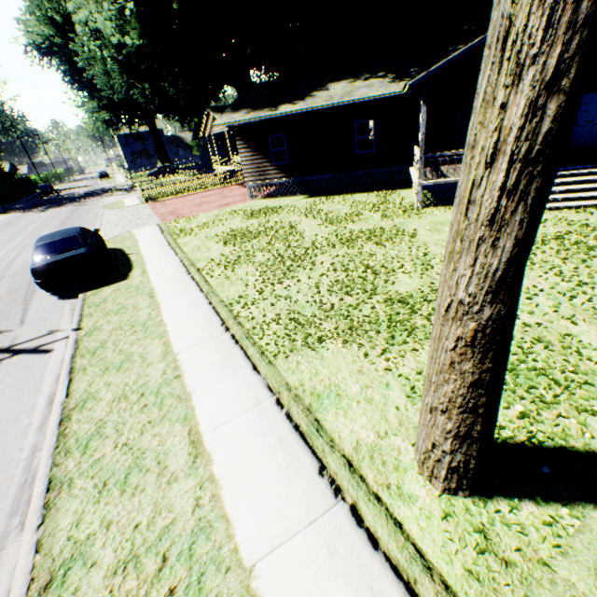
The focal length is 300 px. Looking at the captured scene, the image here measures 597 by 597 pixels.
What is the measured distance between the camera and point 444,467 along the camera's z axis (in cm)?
307

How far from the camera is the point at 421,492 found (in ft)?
10.8

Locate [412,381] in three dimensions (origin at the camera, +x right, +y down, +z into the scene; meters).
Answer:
(1.79, 1.30, 4.66)

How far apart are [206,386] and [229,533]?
7.62ft

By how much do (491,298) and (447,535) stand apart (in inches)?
97.8

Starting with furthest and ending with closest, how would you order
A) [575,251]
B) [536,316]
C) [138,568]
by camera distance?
[575,251]
[536,316]
[138,568]

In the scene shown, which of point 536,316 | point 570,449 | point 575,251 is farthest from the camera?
point 575,251

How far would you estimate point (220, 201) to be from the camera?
68.5 feet

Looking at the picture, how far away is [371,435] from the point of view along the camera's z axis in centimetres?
398

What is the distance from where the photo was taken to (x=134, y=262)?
1148 centimetres

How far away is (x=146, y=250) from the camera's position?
1270cm

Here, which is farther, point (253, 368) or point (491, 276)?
point (253, 368)

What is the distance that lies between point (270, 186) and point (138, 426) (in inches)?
674

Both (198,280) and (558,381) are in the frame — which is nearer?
(558,381)

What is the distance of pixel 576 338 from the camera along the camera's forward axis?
16.3 ft

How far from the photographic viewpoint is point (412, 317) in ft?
19.9

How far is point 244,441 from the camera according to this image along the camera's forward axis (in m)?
4.05

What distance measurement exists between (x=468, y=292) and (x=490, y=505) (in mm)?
2511

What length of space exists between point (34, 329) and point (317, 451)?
8543mm

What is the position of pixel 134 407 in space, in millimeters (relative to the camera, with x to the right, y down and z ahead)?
(-2682, 1780, 4891)

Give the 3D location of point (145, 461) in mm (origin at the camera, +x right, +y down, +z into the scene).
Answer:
(-2046, 2183, 4004)

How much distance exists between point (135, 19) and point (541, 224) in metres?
23.1

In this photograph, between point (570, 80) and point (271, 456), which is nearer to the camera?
point (570, 80)
